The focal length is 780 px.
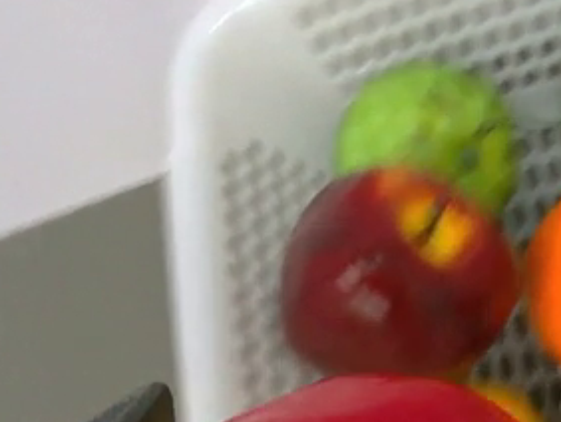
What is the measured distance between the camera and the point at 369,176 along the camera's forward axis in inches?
9.59

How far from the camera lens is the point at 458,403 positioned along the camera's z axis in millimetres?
116

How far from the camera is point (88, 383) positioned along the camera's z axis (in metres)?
0.411

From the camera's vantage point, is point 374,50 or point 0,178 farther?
point 0,178

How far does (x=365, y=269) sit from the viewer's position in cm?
22.8

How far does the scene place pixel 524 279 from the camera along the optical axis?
266 mm

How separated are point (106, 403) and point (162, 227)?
94 millimetres

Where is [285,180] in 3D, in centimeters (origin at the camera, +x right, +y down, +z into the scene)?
(0.3, -1.2, 32.1)

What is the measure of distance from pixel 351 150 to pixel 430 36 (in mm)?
60

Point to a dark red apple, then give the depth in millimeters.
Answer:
(396, 269), 226 millimeters

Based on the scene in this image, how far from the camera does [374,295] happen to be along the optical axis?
22.7cm

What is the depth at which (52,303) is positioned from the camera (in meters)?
0.439

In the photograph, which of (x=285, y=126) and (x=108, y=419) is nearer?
(x=108, y=419)

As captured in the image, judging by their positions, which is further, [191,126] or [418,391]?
[191,126]

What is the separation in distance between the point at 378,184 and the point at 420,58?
102mm

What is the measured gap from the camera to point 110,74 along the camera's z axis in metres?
0.350

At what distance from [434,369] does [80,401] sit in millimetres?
235

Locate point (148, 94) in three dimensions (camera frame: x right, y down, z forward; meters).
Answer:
(-0.057, -0.051, 0.366)
